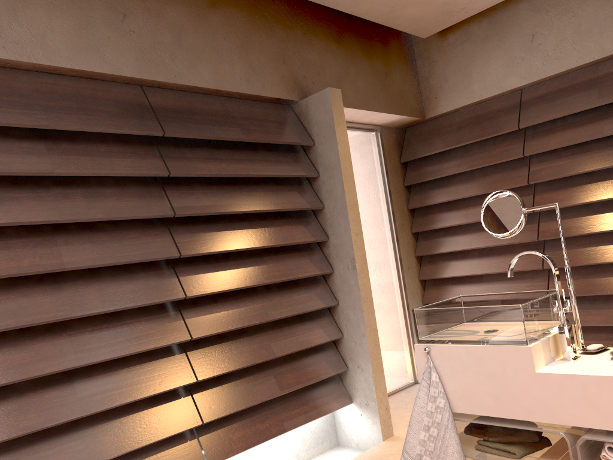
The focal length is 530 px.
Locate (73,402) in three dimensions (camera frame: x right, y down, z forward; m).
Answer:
(-0.90, 0.66, 2.04)

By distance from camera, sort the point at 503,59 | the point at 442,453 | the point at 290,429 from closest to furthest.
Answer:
1. the point at 442,453
2. the point at 290,429
3. the point at 503,59

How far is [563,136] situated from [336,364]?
2.03 metres

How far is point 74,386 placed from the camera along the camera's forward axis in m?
2.08

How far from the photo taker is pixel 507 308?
1650 mm

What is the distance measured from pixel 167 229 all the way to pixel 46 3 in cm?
108

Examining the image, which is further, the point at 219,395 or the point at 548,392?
the point at 219,395

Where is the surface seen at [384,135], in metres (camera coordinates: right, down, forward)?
(0.61, -0.74, 4.17)

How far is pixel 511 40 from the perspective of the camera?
11.9 ft

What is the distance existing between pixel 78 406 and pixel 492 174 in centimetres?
300

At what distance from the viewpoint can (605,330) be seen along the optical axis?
3.32 meters

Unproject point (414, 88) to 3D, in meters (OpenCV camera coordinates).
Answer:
(0.84, -1.09, 4.10)

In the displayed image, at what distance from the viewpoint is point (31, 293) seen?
203cm

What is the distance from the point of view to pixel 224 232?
2.66 m

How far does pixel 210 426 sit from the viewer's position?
249 cm

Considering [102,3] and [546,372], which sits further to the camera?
[102,3]

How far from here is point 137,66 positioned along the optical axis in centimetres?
249

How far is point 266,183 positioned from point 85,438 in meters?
1.52

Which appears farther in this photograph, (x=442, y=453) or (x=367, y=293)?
(x=367, y=293)

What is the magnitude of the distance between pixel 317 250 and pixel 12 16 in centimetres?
187

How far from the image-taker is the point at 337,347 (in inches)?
123

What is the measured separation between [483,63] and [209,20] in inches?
79.6

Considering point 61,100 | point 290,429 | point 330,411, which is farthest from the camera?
point 330,411
